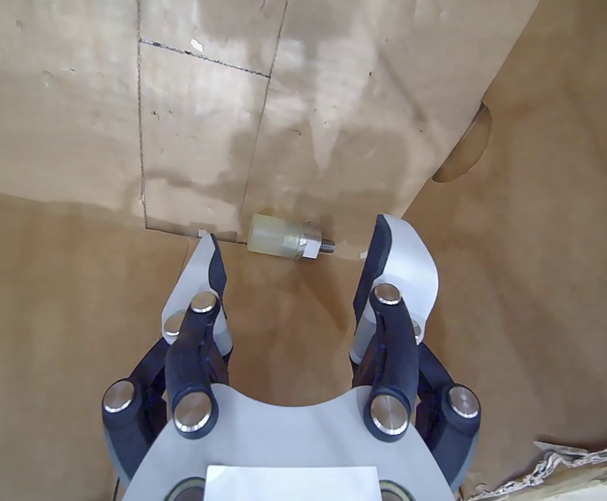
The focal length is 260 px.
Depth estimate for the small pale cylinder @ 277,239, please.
roughly 17 centimeters
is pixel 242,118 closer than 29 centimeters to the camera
yes
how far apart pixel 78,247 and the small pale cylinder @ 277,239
roughly 11 centimeters
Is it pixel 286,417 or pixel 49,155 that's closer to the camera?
pixel 286,417
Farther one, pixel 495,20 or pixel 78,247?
pixel 78,247
